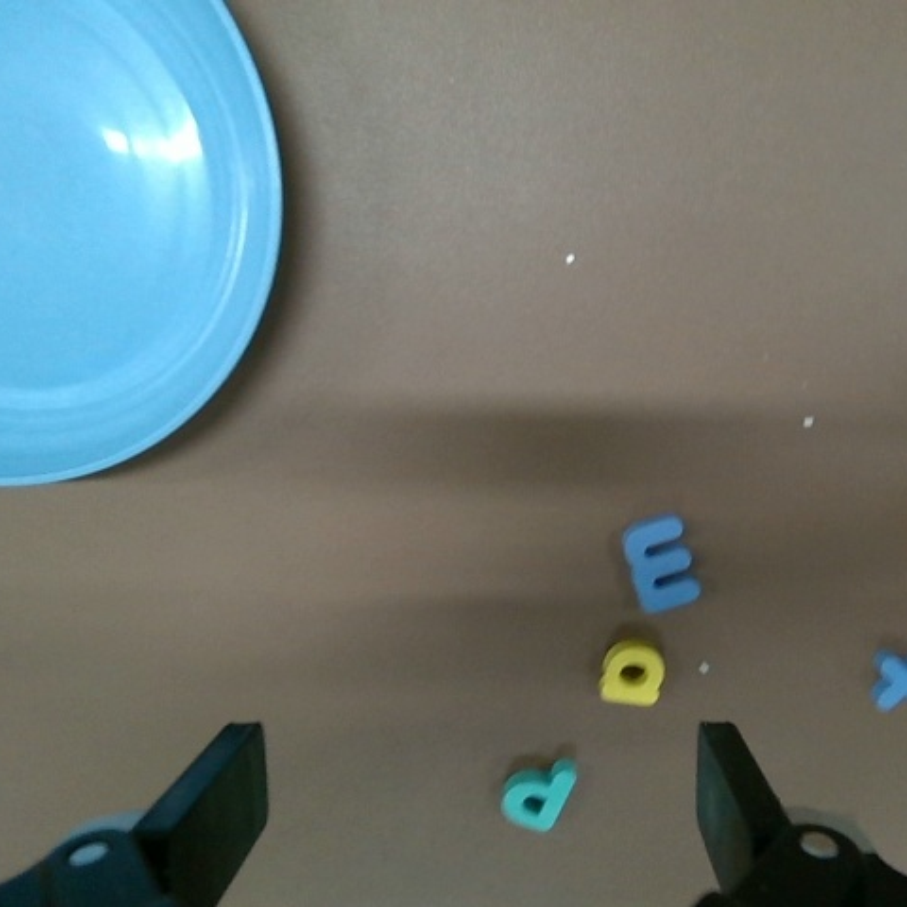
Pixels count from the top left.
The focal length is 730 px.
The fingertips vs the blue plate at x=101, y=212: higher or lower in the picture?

lower

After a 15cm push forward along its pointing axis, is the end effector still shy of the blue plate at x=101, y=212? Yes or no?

no

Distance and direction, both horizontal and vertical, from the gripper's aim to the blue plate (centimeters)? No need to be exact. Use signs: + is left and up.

(13, 14)

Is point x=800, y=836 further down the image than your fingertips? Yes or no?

yes

